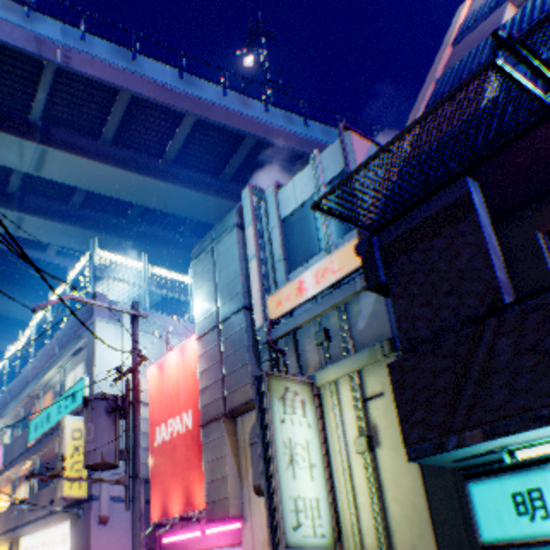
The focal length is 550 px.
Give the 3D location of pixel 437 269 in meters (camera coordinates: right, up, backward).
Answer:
(1.87, -0.01, -7.10)

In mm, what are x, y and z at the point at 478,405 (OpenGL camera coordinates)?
(2071, -1398, -6023)

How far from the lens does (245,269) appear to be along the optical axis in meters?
14.7

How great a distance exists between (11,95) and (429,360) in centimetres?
2533

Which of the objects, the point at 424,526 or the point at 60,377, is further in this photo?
the point at 60,377

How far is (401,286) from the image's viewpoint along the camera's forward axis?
292 inches

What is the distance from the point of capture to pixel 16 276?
39387 mm

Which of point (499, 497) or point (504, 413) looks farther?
point (499, 497)

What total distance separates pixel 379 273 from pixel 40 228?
91.4ft

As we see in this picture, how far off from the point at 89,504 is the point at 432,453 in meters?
12.0

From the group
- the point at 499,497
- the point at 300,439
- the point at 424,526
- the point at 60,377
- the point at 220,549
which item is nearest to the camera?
the point at 499,497

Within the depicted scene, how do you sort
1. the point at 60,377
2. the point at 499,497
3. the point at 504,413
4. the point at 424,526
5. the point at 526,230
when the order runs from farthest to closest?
the point at 60,377, the point at 424,526, the point at 526,230, the point at 499,497, the point at 504,413

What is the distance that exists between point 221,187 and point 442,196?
25343 mm

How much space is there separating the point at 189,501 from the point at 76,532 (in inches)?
168

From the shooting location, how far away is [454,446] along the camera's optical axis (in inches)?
239

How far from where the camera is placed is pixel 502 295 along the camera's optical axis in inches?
252

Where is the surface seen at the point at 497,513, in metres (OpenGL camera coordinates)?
(2.53, -2.78, -6.51)

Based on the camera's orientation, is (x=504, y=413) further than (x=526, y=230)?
No

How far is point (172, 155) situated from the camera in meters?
29.8

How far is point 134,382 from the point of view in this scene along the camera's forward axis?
1268 cm

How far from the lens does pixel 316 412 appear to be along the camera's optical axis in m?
11.2

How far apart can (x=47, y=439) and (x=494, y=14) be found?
1784 cm

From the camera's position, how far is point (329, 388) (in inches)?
452
